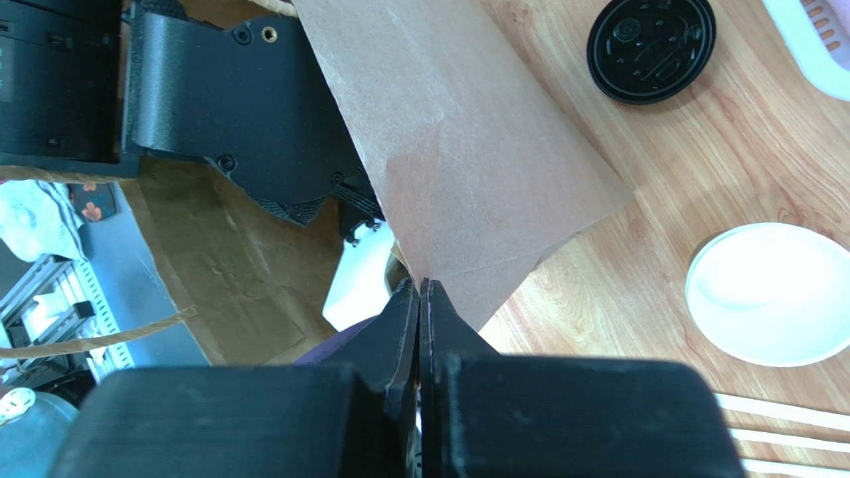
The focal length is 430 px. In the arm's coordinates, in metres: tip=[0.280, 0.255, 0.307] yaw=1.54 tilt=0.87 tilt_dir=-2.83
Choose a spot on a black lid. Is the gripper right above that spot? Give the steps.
Black lid: pixel (650, 48)
Spot straight below the gripper: (535, 231)
Error right in the picture ≈ 0.094 m
Error up in the picture ≈ 0.152 m
Picture right, in the arm's axes = (cos(yaw), sin(yaw)) = (cos(1.54), sin(1.54)) = (0.031, 1.000)
Picture up, in the arm's axes = (-sin(yaw), cos(yaw)) = (-1.000, 0.031)
Move = error right × picture right + error up × picture up = 0.094 × (0.031, 1.000) + 0.152 × (-1.000, 0.031) = (-0.149, 0.099) m
Goal = tip + move = (0.280, 0.255) + (-0.149, 0.099) = (0.131, 0.354) m
Distance to move = √((-0.149)² + 0.099²) = 0.179 m
Lined up (within 0.02 m)? 0.179 ≥ 0.02, so no
